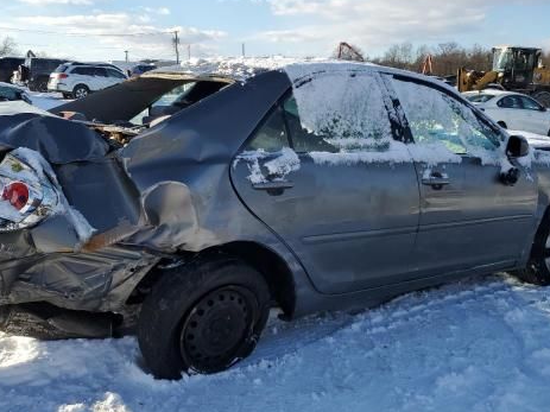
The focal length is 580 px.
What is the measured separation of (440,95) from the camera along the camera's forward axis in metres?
3.89

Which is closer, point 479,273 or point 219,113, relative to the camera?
point 219,113

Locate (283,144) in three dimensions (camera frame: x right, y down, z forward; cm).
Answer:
(4, -32, 301)

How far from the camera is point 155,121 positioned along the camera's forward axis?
2940mm

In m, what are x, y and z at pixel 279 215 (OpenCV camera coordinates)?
(0.02, 0.05, 2.93)

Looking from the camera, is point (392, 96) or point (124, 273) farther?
point (392, 96)

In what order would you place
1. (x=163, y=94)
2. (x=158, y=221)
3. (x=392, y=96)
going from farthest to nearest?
(x=163, y=94), (x=392, y=96), (x=158, y=221)

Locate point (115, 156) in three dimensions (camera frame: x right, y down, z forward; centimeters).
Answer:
(-75, -23, 270)

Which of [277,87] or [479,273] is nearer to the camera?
[277,87]

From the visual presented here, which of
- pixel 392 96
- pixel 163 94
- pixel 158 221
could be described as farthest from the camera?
pixel 163 94

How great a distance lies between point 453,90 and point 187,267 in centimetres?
235

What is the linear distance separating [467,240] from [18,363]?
2.79 m

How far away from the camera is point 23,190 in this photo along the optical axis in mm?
2427

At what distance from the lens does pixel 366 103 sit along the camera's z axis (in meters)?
3.43

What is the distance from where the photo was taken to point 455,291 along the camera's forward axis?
4.31m

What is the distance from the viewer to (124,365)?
116 inches

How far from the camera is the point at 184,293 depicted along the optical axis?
2.72 m

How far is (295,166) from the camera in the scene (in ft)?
9.77

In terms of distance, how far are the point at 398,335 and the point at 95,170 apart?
2.04 m

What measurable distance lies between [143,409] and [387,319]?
1741 mm

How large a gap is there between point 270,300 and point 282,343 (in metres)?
0.40

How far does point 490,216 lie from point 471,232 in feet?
0.71

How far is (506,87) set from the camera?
1015 inches
